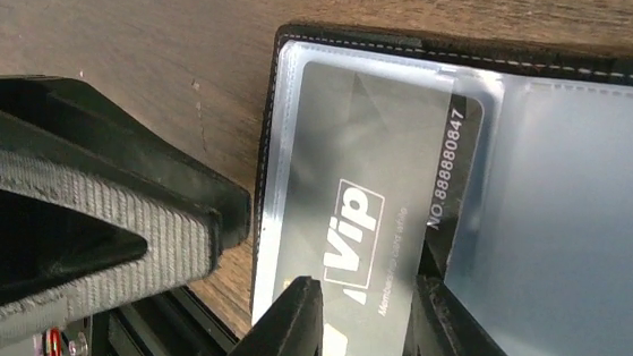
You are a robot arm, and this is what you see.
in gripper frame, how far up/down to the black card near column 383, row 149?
0.025 m up
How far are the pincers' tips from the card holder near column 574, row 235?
roughly 0.044 m
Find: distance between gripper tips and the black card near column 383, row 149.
roughly 0.035 m
